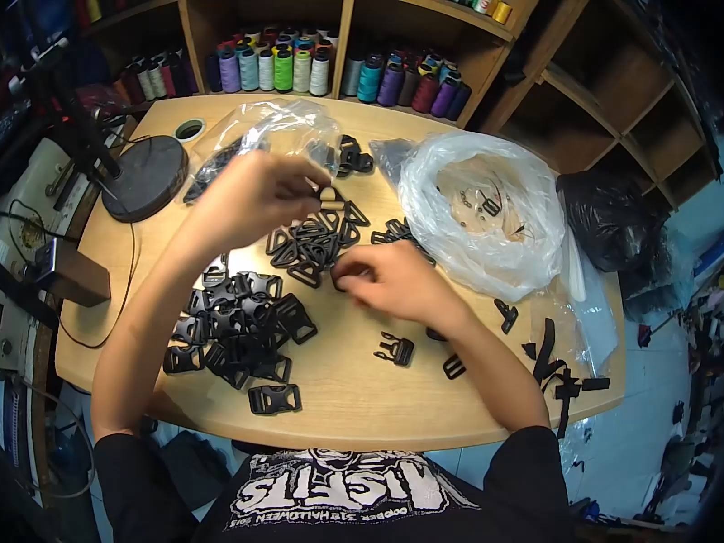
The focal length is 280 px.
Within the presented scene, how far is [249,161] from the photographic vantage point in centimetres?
18.7

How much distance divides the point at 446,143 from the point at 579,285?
37.5 cm

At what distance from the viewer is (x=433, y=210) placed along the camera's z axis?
1.253 ft

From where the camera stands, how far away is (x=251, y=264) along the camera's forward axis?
344 millimetres

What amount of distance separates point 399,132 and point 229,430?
560 mm

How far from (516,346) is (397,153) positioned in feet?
1.206

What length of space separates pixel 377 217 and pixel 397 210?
0.037 metres

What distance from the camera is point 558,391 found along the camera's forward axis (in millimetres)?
379

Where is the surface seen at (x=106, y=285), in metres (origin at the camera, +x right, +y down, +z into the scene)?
(-0.365, 0.015, 0.276)

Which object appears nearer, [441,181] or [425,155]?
[425,155]

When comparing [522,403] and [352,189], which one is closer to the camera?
[522,403]

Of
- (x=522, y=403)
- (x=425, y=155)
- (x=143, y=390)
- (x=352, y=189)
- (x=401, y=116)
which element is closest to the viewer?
(x=143, y=390)

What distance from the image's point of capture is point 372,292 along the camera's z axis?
270 millimetres

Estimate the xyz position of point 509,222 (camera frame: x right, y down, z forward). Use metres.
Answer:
(0.271, -0.090, 0.455)

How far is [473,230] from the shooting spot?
43.6 centimetres

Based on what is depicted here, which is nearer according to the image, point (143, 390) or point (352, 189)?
point (143, 390)

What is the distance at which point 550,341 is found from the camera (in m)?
0.389

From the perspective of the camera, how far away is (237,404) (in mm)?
286

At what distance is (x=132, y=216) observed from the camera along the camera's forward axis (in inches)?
12.14

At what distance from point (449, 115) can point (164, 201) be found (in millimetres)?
704

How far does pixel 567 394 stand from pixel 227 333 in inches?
22.72

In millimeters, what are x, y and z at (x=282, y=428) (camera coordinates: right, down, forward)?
(-93, 191, 290)

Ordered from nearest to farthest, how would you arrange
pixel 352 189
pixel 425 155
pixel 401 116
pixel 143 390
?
pixel 143 390, pixel 425 155, pixel 352 189, pixel 401 116
